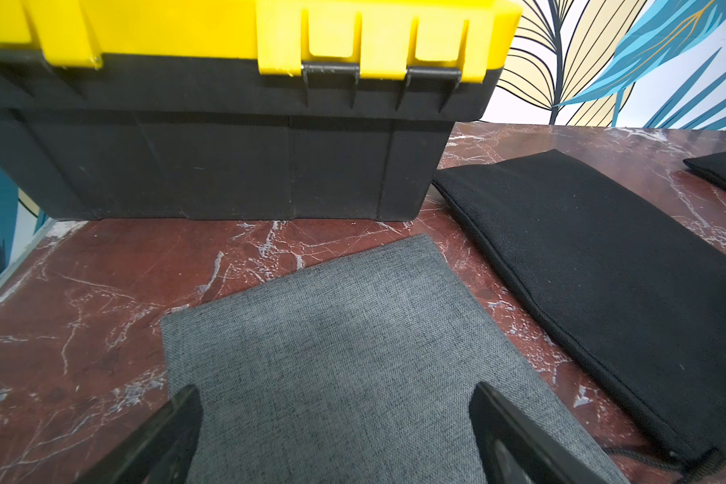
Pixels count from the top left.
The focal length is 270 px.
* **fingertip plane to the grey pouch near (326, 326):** 81 millimeters
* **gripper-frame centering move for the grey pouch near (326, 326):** left by 6 millimeters / down by 47 millimeters
